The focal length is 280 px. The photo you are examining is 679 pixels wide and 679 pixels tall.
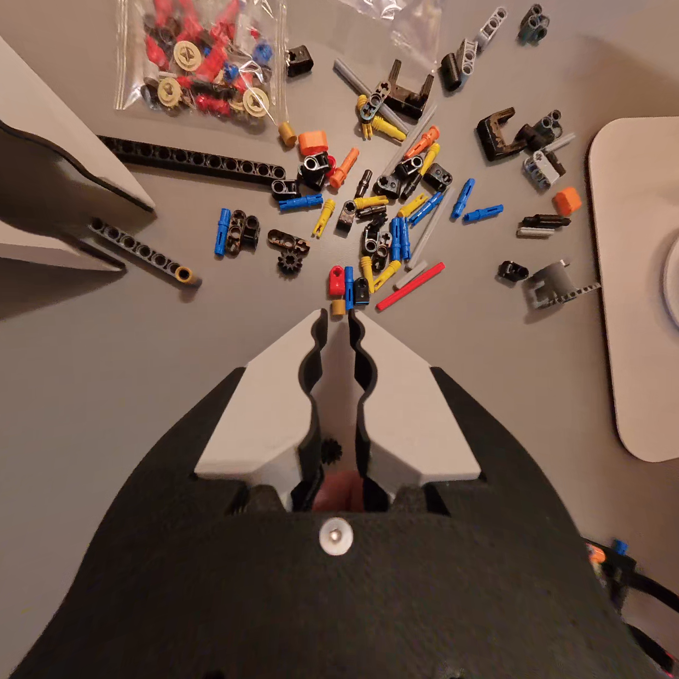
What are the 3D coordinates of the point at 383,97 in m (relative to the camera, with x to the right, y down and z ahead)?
(0.024, -0.132, 0.156)

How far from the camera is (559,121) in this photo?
0.18 metres

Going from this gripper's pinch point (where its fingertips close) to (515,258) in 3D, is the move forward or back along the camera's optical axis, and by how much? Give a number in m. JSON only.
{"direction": "forward", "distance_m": 0.027}

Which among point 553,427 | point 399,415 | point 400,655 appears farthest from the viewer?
point 553,427

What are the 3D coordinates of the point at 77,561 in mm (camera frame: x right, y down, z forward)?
(-131, 111, 143)

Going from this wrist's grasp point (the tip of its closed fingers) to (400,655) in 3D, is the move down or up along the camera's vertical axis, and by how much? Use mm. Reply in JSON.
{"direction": "down", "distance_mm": 57}

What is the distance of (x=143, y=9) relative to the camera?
14.5cm

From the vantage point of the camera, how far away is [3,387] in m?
0.14

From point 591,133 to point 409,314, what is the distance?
173mm

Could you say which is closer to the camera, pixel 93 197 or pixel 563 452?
pixel 93 197

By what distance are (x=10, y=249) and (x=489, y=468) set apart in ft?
0.59

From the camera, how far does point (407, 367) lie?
95 millimetres

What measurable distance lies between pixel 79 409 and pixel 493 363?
23.0 centimetres

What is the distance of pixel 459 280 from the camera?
0.17 m

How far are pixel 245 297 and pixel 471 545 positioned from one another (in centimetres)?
14.2

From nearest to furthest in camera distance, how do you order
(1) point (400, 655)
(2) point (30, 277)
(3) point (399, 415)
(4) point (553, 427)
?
(1) point (400, 655) < (3) point (399, 415) < (2) point (30, 277) < (4) point (553, 427)

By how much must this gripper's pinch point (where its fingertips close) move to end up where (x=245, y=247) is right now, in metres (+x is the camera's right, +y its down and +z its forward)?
(-0.052, -0.035, 0.003)

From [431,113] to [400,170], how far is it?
0.132 ft

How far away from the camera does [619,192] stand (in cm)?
18.6

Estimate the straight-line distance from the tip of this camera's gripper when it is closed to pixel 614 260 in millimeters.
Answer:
185

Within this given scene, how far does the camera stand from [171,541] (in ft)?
0.17

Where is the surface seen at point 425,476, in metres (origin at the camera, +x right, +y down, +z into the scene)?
(0.019, 0.030, 0.063)

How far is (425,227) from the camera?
17.1 cm

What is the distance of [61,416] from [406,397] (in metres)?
0.17

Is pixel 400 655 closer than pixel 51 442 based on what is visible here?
Yes

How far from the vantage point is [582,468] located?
0.19 meters

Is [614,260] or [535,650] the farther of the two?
[614,260]
